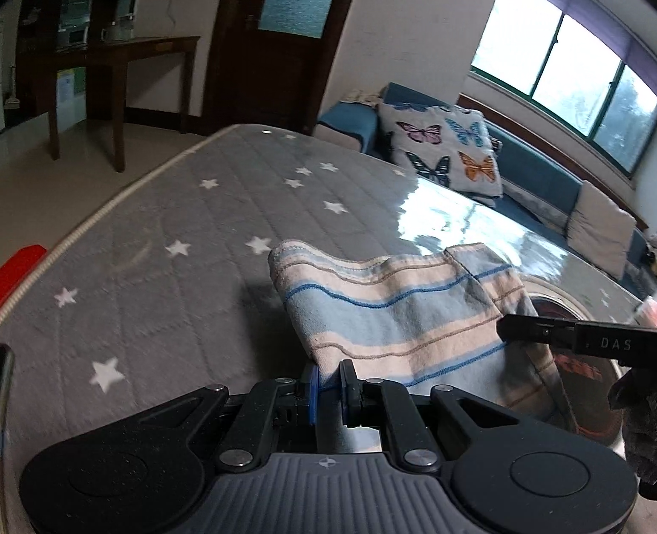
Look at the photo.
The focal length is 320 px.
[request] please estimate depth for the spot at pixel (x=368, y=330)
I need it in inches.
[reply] Approximately 7.4 inches
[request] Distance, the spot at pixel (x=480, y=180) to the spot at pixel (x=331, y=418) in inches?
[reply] Approximately 61.7 inches
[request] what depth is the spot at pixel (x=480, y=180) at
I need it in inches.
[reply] Approximately 55.6 inches
